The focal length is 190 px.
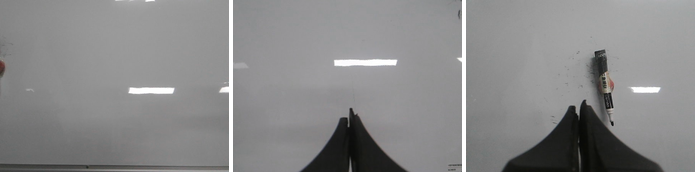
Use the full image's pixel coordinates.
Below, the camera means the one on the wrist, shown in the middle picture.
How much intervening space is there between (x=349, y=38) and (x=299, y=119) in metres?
0.154

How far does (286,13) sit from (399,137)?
0.889 ft

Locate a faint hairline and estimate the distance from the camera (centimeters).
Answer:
(353, 92), 29.9 centimeters

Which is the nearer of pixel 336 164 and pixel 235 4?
pixel 336 164

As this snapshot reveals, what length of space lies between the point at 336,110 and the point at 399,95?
10.3 centimetres

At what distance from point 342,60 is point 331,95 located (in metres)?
0.060

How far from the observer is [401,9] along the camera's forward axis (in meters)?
0.309

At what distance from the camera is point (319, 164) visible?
0.226 feet

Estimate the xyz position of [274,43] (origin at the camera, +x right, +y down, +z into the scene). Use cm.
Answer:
(-12.2, -7.1, 31.4)

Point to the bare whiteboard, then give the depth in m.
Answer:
(283,107), 0.310 m

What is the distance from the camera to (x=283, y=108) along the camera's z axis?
30.9cm

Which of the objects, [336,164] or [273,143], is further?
[273,143]

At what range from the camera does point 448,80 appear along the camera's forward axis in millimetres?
297

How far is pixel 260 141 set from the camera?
0.312 meters

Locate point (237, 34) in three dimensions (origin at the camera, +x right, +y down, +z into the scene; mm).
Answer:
(-185, -87, 317)

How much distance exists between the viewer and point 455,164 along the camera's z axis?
29.2 cm

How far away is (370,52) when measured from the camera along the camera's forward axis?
0.303m

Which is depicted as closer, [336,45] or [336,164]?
[336,164]

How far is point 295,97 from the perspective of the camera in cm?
30.8
